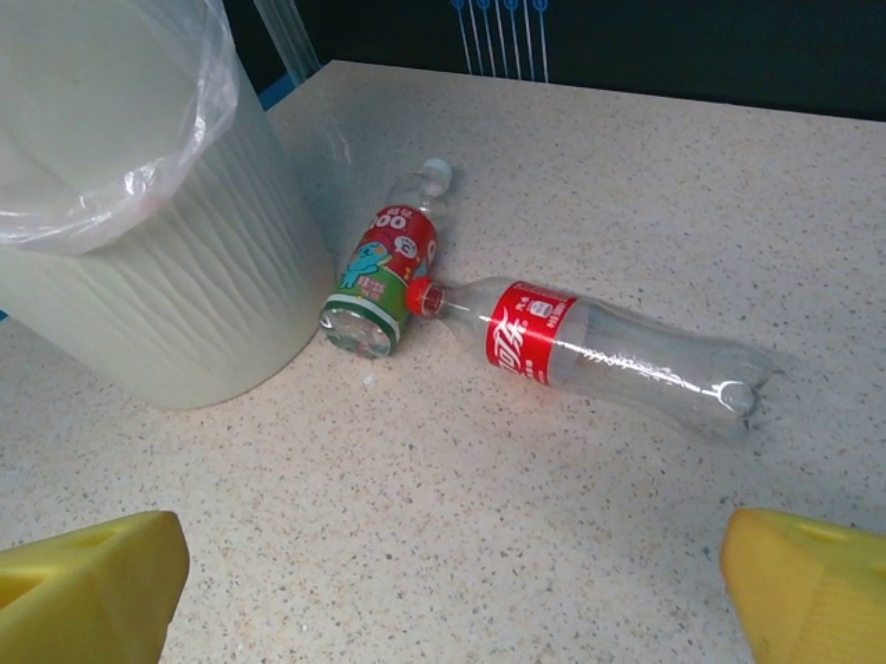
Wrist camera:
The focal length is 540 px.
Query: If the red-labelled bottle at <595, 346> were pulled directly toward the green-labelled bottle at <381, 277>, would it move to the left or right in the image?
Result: left
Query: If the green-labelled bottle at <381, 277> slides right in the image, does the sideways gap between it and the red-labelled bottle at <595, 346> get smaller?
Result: yes
